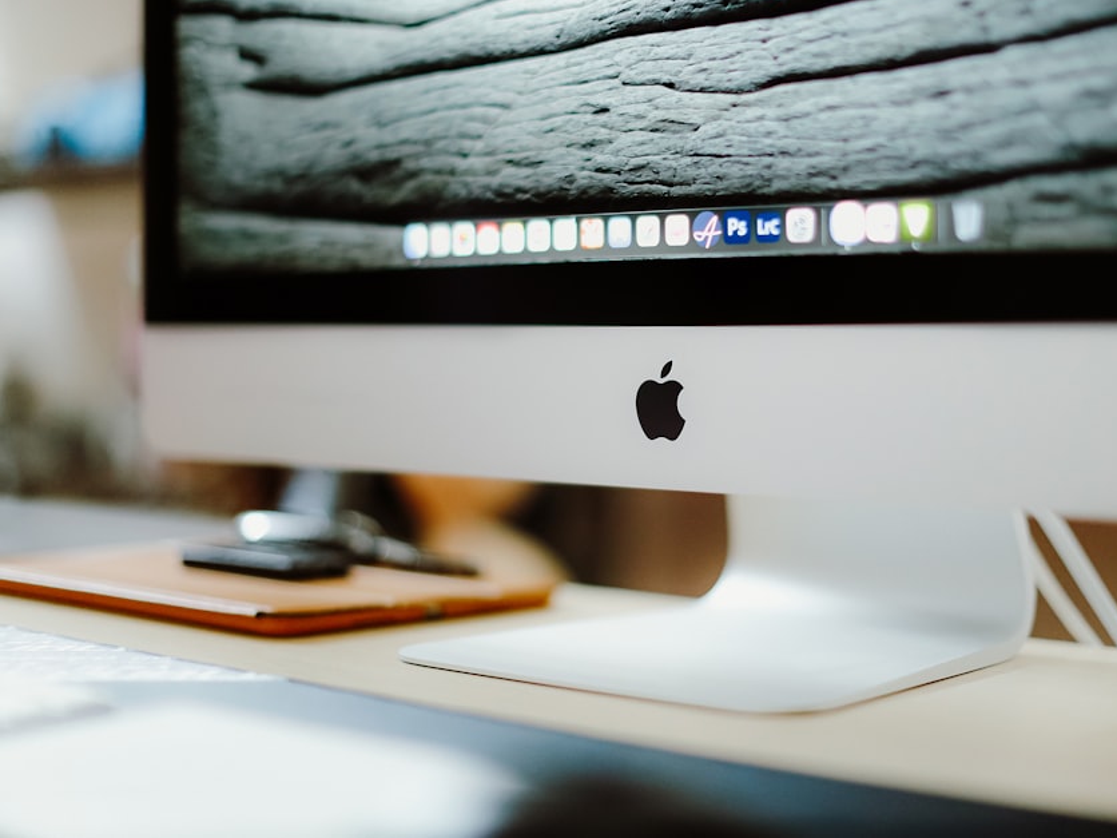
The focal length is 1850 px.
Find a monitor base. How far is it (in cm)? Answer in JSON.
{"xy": [796, 615], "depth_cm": 79.9}
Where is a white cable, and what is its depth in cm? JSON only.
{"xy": [1088, 579], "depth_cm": 81.3}
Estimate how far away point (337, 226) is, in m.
0.827
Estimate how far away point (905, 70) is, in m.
0.680
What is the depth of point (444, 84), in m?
0.798
